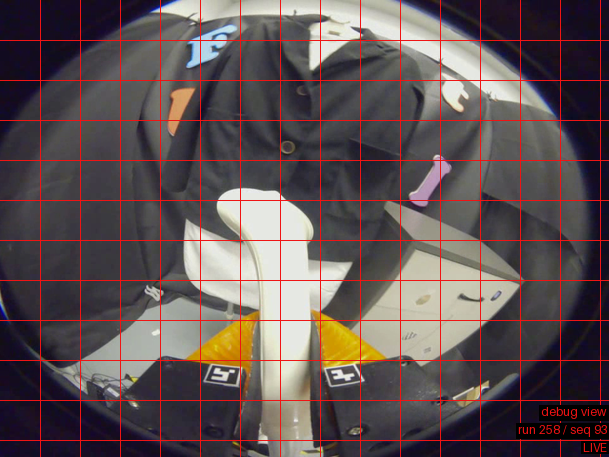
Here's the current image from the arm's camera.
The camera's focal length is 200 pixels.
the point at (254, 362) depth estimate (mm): 73
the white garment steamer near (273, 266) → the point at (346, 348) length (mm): 69
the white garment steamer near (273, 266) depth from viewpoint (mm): 118
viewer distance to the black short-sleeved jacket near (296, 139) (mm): 280
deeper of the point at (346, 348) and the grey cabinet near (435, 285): grey cabinet near (435, 285)
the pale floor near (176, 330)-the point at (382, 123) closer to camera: point at (382, 123)
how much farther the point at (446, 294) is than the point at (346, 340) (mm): 206
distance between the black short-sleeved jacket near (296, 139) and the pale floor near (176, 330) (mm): 1140
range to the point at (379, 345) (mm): 360
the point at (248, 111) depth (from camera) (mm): 258
